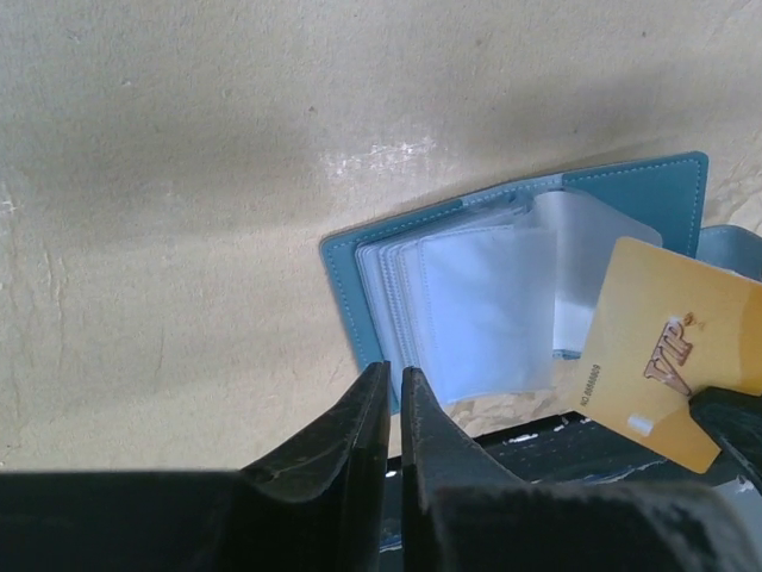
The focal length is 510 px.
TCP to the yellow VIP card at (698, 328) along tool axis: 1.2 centimeters.
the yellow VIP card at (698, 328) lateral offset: 9.0 centimeters to the right.
